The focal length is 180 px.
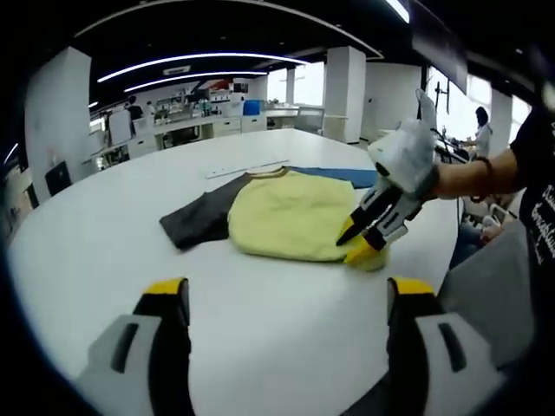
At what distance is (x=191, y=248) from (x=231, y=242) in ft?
0.231

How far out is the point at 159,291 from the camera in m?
0.073

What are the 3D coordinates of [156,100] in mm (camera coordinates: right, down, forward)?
(-4624, -3699, 4524)

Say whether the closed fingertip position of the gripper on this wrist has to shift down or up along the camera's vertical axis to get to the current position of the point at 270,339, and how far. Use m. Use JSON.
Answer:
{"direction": "down", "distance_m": 0.098}

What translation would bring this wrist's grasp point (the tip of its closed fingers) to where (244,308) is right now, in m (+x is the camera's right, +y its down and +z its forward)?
(-0.048, 0.077, 0.066)

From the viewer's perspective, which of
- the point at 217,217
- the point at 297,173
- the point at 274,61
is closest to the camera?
the point at 217,217

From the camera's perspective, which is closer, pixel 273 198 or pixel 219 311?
pixel 219 311

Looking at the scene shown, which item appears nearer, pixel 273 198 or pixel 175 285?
pixel 175 285

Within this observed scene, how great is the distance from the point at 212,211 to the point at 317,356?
0.309 m

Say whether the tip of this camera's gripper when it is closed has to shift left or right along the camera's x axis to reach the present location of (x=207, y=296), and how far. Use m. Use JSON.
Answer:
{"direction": "left", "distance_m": 0.098}

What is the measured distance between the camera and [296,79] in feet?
18.381

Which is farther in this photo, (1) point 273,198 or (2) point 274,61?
(2) point 274,61

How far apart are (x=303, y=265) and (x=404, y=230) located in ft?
0.488

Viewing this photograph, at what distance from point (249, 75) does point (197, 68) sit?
221.8 cm

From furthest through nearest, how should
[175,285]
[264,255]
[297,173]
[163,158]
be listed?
1. [163,158]
2. [297,173]
3. [264,255]
4. [175,285]

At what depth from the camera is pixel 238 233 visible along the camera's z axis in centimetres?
29.3

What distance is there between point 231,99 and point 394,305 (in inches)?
110.34

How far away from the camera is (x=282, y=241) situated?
0.944 ft

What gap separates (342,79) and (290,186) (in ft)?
15.177

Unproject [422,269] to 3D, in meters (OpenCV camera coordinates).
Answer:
(0.230, 0.112, 0.228)

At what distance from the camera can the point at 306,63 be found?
16.316 ft

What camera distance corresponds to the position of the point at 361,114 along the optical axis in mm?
4204

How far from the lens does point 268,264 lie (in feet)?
0.829

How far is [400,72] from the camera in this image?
3.197 m

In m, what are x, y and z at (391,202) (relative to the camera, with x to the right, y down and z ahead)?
(0.156, -0.002, 0.238)

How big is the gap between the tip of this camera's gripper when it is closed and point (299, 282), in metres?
0.119

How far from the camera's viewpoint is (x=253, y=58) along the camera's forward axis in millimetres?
4910
